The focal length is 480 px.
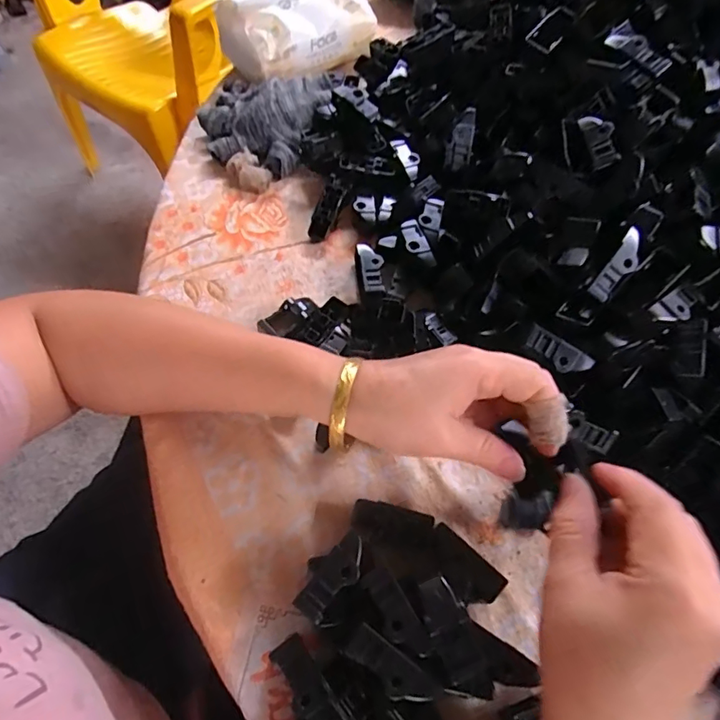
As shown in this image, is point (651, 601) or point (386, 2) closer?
point (651, 601)

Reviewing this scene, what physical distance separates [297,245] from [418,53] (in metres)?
0.204

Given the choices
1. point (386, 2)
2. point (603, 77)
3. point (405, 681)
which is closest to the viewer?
point (405, 681)

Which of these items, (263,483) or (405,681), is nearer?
(405,681)

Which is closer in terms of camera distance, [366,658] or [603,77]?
[366,658]

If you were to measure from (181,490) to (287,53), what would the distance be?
1.363 ft

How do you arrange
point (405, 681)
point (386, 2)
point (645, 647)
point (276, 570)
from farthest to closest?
point (386, 2)
point (276, 570)
point (405, 681)
point (645, 647)

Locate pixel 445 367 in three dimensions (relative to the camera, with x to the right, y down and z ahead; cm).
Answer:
(4.3, 0.5, 24.5)

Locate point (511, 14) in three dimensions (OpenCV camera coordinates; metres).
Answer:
(0.125, -0.287, 0.420)

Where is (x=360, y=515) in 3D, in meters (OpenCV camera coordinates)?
(-0.001, 0.094, 0.281)

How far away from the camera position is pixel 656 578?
18.6 cm

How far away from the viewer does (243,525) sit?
289 mm

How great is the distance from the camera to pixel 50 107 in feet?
4.749

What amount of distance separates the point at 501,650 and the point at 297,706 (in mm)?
112

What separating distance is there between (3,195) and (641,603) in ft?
5.383

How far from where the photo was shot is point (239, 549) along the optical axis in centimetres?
28.2

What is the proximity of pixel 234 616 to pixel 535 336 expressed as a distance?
24.6cm

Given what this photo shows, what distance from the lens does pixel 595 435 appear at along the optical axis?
11.38 inches

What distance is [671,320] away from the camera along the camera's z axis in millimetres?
293

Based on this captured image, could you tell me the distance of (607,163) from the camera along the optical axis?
1.117ft

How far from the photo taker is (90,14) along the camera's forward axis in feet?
3.779

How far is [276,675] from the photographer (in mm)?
254

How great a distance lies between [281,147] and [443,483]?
1.036ft
